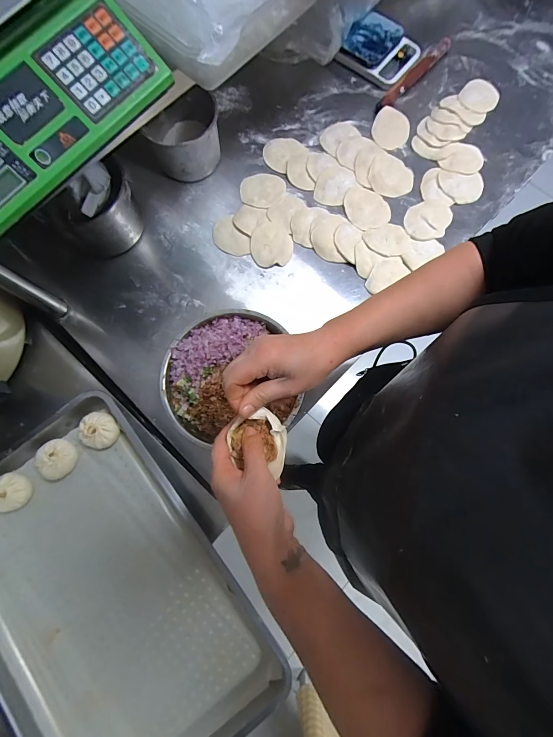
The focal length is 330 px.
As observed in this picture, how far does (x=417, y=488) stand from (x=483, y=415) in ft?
0.233

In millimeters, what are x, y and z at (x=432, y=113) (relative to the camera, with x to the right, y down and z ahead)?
(361, -589, 758)

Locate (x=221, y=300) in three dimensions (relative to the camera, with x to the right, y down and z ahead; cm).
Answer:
(-11.6, -14.1, 68.5)

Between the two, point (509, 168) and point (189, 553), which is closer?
point (189, 553)

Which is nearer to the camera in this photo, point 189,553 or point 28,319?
point 189,553

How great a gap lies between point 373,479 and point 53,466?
560 millimetres

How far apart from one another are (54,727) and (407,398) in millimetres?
751

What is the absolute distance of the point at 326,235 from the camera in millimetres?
682

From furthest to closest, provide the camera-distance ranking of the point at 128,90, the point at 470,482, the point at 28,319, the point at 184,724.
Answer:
the point at 28,319
the point at 184,724
the point at 128,90
the point at 470,482

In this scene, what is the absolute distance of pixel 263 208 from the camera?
0.715 meters

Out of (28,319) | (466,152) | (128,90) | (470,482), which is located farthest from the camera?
(466,152)

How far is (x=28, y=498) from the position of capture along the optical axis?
0.593m

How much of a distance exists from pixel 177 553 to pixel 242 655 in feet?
0.632

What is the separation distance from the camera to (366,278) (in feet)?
2.212

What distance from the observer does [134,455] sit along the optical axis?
604mm

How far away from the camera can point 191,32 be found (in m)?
0.426

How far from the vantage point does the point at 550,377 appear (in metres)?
0.194

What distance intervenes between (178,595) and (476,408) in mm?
580

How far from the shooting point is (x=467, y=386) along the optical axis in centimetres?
23.8

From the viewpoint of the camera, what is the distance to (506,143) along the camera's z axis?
2.443ft

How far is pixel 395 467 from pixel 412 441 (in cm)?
3.0

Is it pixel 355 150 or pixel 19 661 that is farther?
pixel 355 150

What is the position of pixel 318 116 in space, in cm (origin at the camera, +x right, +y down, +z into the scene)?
(9.9, -59.6, 77.6)
